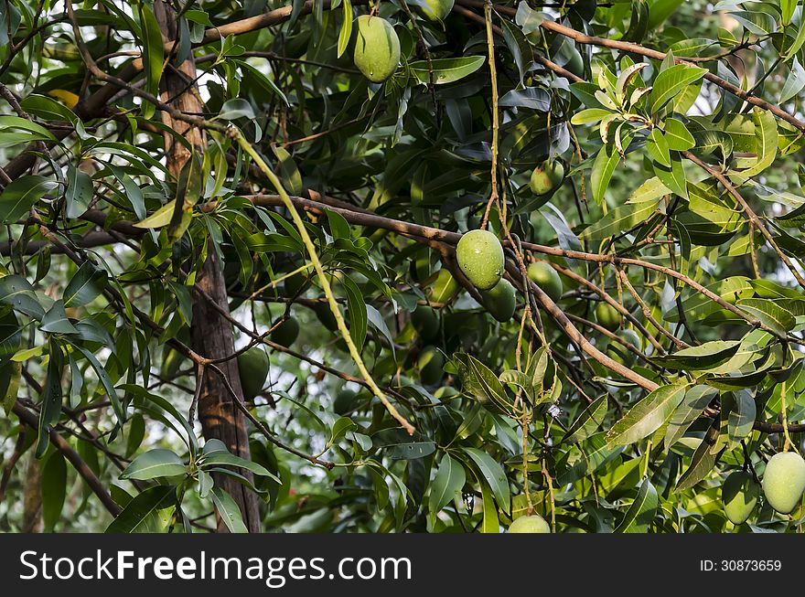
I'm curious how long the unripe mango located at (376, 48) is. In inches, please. 3.7 inches
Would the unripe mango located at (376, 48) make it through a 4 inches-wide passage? yes
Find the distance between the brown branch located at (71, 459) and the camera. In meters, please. 2.295 meters
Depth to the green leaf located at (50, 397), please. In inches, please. 68.1 inches
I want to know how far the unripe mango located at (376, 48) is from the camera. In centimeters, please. 180.7 centimeters
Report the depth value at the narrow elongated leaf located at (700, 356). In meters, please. 1.645 meters
